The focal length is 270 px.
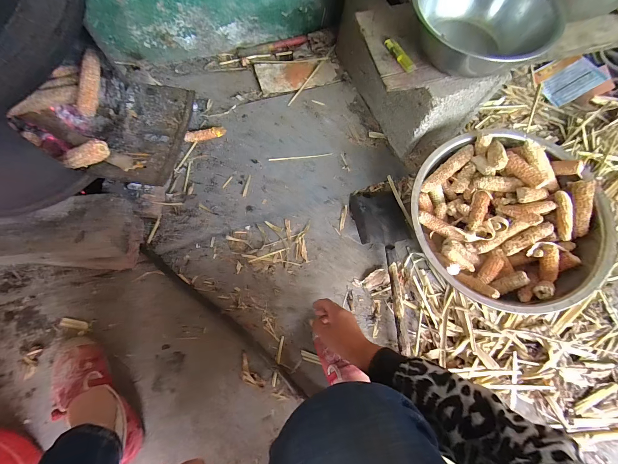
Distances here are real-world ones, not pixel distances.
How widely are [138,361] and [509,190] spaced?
832 millimetres

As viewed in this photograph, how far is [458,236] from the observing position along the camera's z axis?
22.10 inches

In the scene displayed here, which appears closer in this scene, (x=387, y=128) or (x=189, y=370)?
(x=189, y=370)

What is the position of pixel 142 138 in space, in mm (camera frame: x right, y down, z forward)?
(-301, -169, 488)

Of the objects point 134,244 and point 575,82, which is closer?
point 134,244

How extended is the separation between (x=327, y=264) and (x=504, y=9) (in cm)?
57.5

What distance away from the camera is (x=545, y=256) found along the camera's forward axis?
540 millimetres

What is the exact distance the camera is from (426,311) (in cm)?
59.6

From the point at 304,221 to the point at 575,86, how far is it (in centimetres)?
86.4

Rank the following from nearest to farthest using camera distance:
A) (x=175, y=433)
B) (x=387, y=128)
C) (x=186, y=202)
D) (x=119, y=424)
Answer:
1. (x=119, y=424)
2. (x=175, y=433)
3. (x=186, y=202)
4. (x=387, y=128)

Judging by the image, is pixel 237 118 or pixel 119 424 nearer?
pixel 119 424

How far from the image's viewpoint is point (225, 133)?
0.698 meters

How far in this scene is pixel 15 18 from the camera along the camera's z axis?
0.343 m

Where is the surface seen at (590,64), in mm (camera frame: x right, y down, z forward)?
(766, -455, 731)

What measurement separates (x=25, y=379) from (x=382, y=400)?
68.2 centimetres

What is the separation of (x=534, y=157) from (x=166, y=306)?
796mm

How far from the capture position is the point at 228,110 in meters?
0.733

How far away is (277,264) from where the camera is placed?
23.77 inches

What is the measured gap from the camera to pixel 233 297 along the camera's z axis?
1.904 feet

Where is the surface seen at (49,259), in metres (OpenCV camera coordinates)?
(-0.469, 0.050, 0.485)

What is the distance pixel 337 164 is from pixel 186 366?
0.567 m

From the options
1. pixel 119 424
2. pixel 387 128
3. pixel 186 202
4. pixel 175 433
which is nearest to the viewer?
pixel 119 424

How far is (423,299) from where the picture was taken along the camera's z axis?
59.9 centimetres
